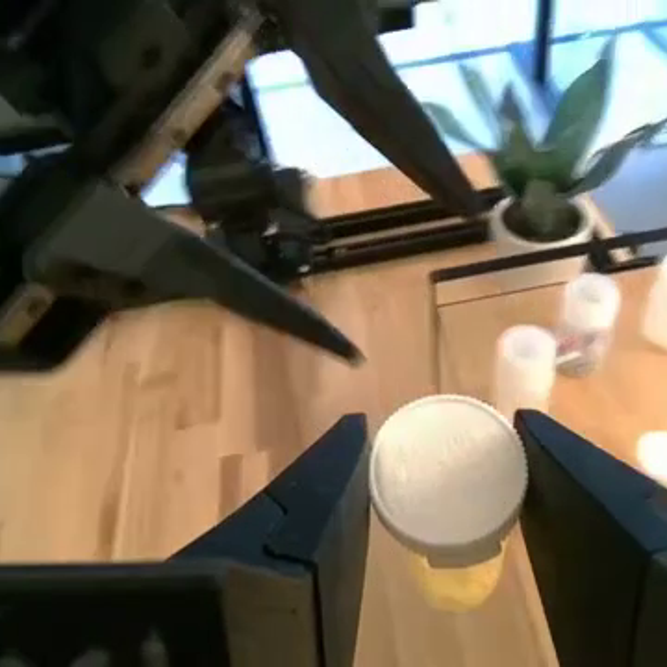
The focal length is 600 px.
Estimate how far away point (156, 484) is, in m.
0.524
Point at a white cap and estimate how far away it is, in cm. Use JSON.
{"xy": [445, 456], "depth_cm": 9.7}
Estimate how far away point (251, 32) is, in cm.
15.7
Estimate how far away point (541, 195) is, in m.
0.518
